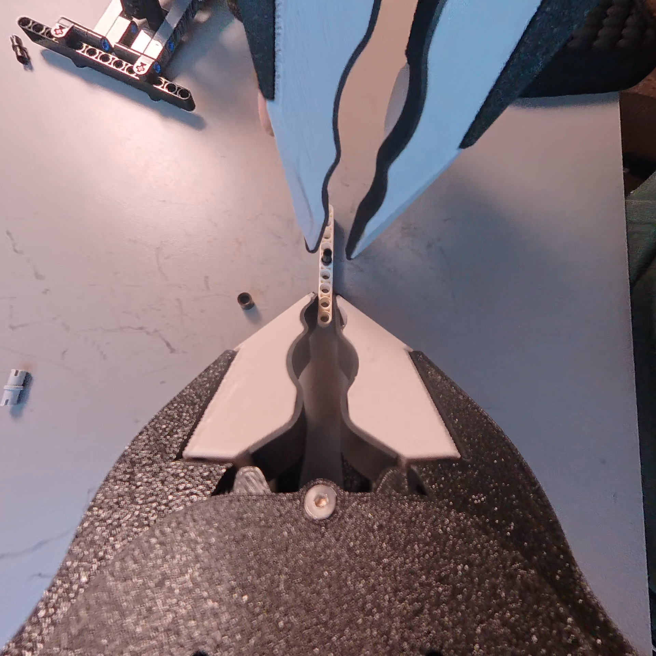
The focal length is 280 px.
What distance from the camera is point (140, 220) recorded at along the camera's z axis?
5.98 inches

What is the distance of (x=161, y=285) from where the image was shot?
0.146m

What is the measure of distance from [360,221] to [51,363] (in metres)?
0.159

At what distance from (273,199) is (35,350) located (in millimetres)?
142

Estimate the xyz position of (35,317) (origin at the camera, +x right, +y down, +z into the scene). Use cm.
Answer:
(-14.3, -0.5, 13.4)

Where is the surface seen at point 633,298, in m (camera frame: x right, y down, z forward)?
(0.202, -0.020, 0.182)

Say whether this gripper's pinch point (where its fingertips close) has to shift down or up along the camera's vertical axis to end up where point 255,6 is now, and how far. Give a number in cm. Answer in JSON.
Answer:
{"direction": "up", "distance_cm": 6.7}

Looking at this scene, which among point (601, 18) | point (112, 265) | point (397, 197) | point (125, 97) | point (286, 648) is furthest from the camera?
point (601, 18)

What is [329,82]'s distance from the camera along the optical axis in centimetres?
8.1

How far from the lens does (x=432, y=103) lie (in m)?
0.086

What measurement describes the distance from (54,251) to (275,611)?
0.187 m

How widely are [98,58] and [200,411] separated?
0.219m

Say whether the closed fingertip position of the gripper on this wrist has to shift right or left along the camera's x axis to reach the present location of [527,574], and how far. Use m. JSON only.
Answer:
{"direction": "right", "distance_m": 0.031}

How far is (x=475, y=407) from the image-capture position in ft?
0.250

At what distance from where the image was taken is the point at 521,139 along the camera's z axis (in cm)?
19.9

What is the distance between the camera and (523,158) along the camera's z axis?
196 mm

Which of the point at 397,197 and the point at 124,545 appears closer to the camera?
the point at 124,545

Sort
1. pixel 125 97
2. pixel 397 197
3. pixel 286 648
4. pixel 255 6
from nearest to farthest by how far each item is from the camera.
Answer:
pixel 286 648, pixel 255 6, pixel 397 197, pixel 125 97

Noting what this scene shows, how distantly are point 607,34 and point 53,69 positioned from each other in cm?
37.9

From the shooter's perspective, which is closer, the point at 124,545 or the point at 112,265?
the point at 124,545

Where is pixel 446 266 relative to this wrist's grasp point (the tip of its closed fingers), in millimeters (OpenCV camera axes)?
(73, -24, 17)

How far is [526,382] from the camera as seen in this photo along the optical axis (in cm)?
15.8

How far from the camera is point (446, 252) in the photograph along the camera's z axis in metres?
0.172

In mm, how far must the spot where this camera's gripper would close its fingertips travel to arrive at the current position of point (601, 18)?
307

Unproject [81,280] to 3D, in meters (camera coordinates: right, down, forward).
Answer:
(-0.126, -0.024, 0.141)

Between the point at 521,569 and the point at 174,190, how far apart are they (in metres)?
0.203
